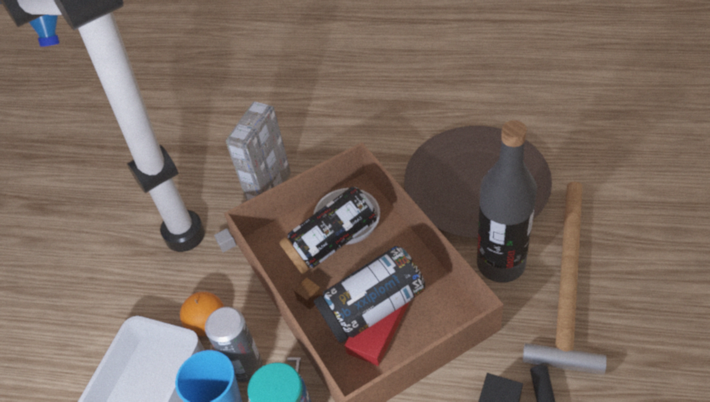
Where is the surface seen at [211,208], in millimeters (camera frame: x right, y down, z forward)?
(-250, 14, 1277)

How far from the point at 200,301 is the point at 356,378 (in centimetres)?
25.7

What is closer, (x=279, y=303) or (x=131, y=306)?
(x=279, y=303)

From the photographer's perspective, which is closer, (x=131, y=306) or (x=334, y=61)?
(x=131, y=306)

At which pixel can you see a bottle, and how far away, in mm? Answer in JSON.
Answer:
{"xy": [506, 209], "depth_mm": 984}

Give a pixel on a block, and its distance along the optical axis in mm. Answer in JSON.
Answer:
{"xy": [307, 293], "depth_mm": 1113}

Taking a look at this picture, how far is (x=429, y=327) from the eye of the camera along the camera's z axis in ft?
3.573

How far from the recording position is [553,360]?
101.6cm

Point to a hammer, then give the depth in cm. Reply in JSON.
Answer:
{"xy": [568, 301], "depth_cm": 106.7}

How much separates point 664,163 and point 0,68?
53.20 inches

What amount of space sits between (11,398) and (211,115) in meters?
0.614

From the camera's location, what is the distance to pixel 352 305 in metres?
1.014

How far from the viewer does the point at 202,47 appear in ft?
5.105

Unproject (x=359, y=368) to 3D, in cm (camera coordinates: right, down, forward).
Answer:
(0.7, 24.1, 106.0)

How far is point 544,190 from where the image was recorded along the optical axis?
1.211 metres

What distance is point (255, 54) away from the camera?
4.996 feet

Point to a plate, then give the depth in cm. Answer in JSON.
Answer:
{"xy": [460, 174], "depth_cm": 126.3}

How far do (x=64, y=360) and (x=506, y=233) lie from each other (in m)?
0.692

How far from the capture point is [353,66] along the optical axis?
1469 millimetres

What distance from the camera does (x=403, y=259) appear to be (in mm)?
1032

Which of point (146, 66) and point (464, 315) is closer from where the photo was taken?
point (464, 315)
